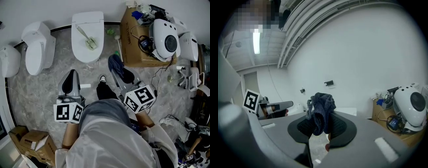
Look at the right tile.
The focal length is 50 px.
Question: Can you tell if the surface at [327, 73] is more than 200 cm away from the camera? Format: JSON
Answer: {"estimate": false}

Question: Hey, which is nearer the camera, the cloth located at [321, 110] or the surface at [350, 89]? Format: JSON
Answer: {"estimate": "cloth located at [321, 110]"}

Question: Tell me if the surface at [287, 70] is nearer to the camera than 100 cm. Format: JSON
Answer: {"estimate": false}

Question: I want to know how far the surface at [321, 115] is from the camera. In centimeters, please. Format: JSON
Answer: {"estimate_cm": 7.7}

Question: Find the distance between the surface at [330, 60] and the camera. In centimeters, please. Format: JSON
Answer: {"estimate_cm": 94.6}

Question: Estimate how far from the lens the surface at [284, 75] is. In centimeters, please. Format: JSON
Answer: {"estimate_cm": 215.2}

Question: If I'm looking through this camera, how far away is the surface at [331, 70]? In centimeters, please. Format: JSON
Answer: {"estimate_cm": 99.3}

